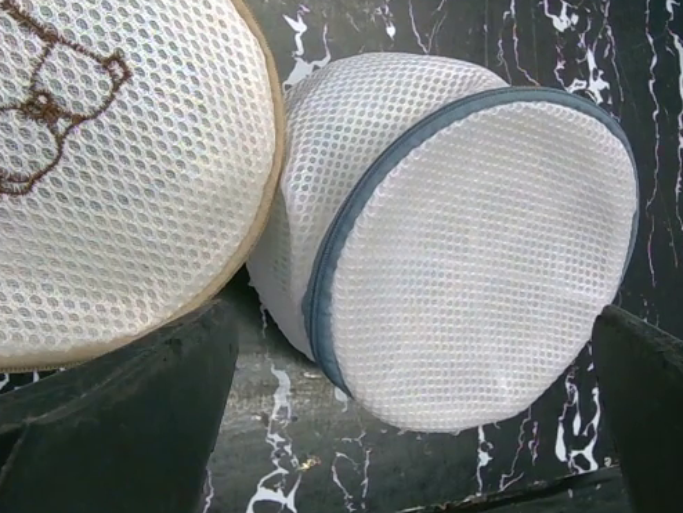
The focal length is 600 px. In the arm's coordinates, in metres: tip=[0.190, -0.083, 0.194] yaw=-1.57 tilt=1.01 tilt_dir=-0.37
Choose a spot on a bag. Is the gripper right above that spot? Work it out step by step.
Bag: pixel (438, 260)
Spot straight below the gripper: (282, 291)
Offset right in the image ≈ 0.058 m
Offset up in the image ≈ 0.013 m
Image right, in the arm's axes = (cos(yaw), sin(yaw)) = (cos(-1.57), sin(-1.57)) = (0.001, -1.000)
Image up, in the arm's axes = (-sin(yaw), cos(yaw)) = (1.000, 0.001)
Move = offset right × image right + offset up × image up = 0.058 × (0.001, -1.000) + 0.013 × (1.000, 0.001) = (0.013, -0.058) m
Target = tip + move = (0.190, -0.083) + (0.013, -0.058) = (0.203, -0.141) m
Length of the move = √(0.013² + (-0.058)²) = 0.059 m
Lined up (within 0.02 m)? 0.059 ≥ 0.02, so no
